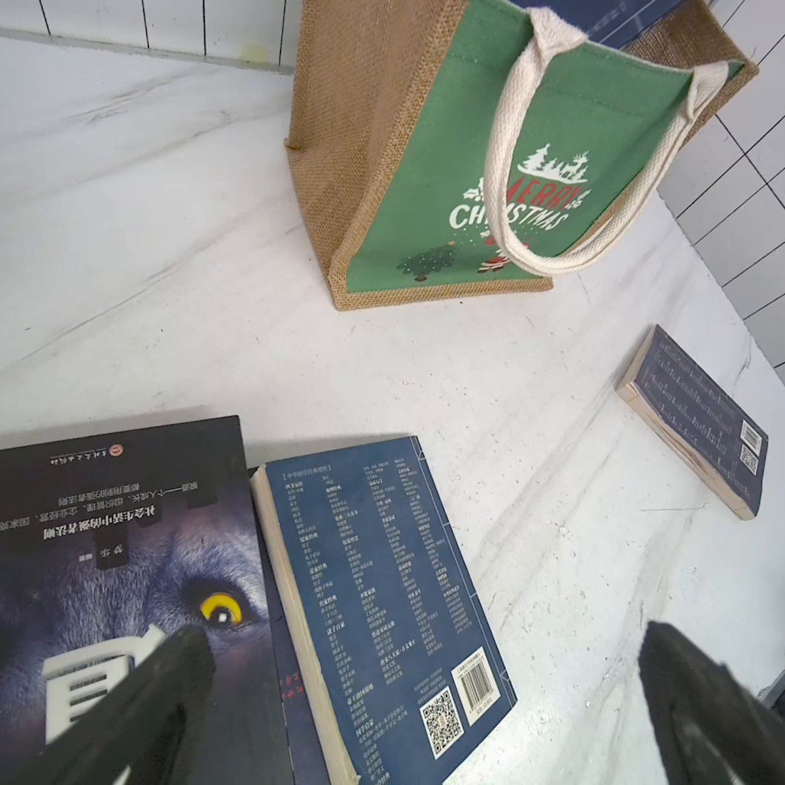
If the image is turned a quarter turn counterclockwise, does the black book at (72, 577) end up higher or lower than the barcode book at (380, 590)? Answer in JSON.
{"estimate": "lower"}
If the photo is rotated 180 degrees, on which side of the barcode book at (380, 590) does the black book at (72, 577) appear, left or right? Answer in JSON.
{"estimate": "right"}
